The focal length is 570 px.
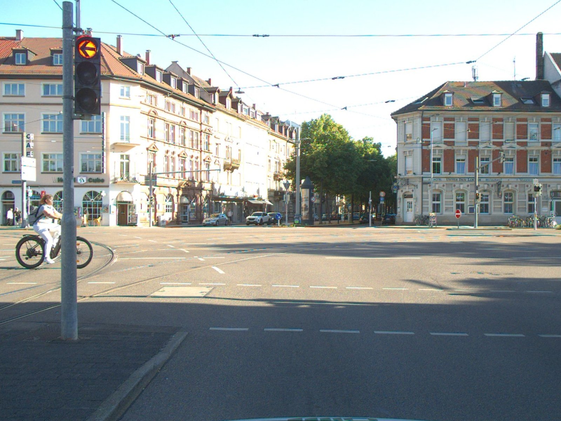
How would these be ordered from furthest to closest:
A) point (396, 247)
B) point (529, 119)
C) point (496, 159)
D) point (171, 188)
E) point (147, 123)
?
1. point (171, 188)
2. point (147, 123)
3. point (529, 119)
4. point (496, 159)
5. point (396, 247)

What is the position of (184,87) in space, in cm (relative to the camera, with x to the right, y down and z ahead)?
(-1218, -1491, 7258)

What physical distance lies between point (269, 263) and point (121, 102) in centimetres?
4782

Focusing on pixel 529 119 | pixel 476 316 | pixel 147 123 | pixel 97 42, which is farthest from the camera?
pixel 147 123

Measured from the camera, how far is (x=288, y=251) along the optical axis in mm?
18672

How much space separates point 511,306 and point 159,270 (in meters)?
7.59

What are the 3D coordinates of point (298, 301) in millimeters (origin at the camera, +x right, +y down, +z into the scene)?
(288, 1375, 8981)

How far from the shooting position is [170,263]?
14.7 meters

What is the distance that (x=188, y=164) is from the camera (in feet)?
231

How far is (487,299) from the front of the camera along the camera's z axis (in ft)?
31.3

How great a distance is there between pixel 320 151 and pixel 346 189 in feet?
46.0

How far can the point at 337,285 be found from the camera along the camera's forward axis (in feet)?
36.0

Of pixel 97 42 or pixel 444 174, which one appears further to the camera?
pixel 444 174

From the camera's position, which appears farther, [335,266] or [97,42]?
[335,266]

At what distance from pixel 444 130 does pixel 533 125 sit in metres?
9.39

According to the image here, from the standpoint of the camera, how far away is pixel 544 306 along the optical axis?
8946mm

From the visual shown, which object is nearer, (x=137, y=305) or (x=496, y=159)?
(x=137, y=305)

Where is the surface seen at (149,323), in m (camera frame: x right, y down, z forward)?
(-1.66, 1.36, 7.25)

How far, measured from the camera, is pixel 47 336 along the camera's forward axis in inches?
251

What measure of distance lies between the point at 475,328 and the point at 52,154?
5749cm

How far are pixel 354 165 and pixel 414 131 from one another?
13022 millimetres

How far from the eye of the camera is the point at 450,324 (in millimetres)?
7432

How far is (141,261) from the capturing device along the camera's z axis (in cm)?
1511
